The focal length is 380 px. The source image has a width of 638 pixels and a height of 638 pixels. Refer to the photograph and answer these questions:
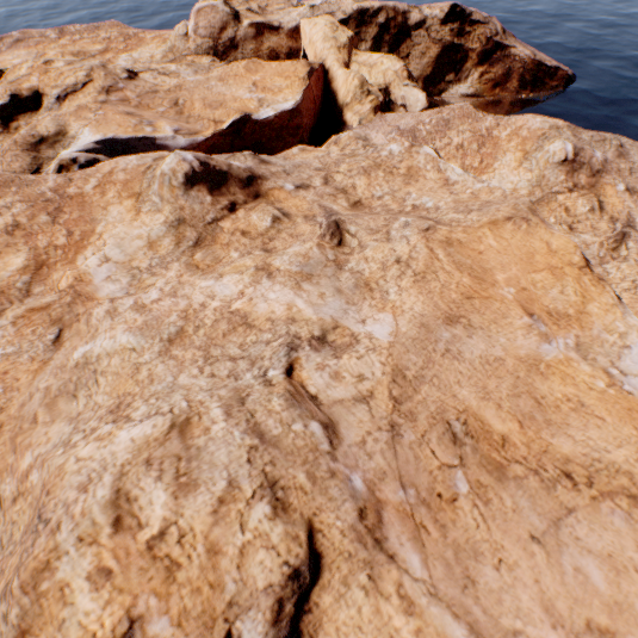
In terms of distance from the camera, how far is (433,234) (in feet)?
56.5

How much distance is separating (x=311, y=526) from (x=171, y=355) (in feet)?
26.8

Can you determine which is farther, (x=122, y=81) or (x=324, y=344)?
(x=122, y=81)

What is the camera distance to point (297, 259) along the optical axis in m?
17.9

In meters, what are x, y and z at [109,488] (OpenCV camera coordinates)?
(-5.50, 4.45, 10.52)

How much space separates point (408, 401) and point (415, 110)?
37694mm

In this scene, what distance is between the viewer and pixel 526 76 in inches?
1991

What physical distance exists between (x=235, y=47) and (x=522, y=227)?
4781 centimetres

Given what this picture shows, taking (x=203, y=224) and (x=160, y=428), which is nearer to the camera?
(x=160, y=428)

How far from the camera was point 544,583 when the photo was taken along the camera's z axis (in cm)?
971

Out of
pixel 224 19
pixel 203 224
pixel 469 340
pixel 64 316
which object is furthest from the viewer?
pixel 224 19

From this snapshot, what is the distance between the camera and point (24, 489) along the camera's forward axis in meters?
12.2

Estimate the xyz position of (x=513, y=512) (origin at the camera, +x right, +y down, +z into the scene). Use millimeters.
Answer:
(5829, 5759, 11308)

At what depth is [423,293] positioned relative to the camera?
51.1 ft

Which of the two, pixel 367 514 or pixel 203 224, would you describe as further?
pixel 203 224

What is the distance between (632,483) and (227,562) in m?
11.8

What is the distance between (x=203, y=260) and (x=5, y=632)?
14534 millimetres

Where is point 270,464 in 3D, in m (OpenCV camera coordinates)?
(-1.32, 4.01, 10.76)

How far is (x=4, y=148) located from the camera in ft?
82.2

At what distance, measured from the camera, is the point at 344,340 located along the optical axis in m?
14.7

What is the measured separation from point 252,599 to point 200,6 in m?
60.4

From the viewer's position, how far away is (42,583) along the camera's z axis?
31.1 feet

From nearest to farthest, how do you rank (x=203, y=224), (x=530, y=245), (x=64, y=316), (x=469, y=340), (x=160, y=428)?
1. (x=160, y=428)
2. (x=469, y=340)
3. (x=530, y=245)
4. (x=64, y=316)
5. (x=203, y=224)
